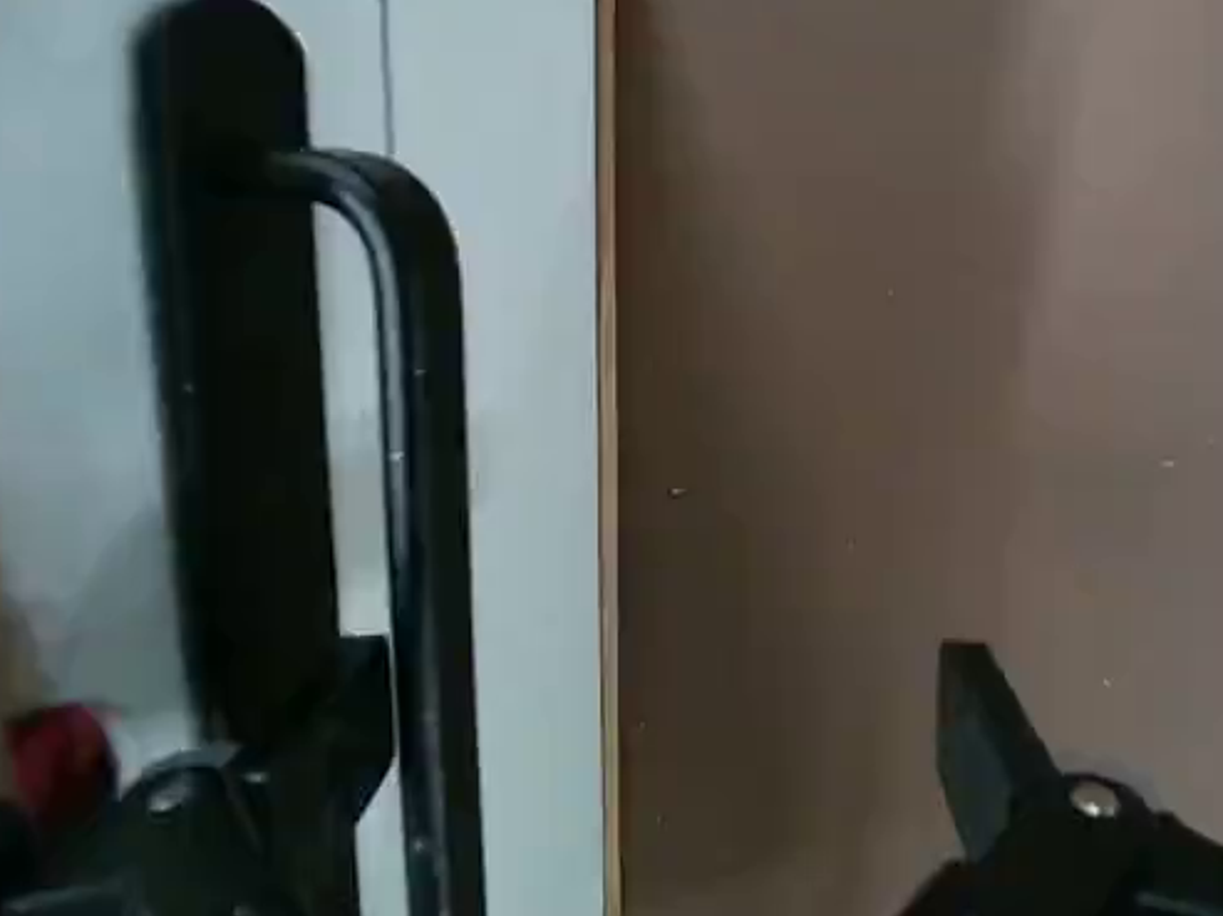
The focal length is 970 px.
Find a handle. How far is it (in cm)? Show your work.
Position in the image: (435, 480)
Opposite edges: (345, 152), (483, 834)
Size in pixels = √((483 - 345)² + (834 - 152)²) = 696 px
Actual size ≈ 9.4 cm
Depth = focal length · actual size / size in pixels = 970 · 9.4 / 696 = 13.1 cm
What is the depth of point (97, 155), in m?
0.116
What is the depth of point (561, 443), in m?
0.251
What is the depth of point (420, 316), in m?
0.116
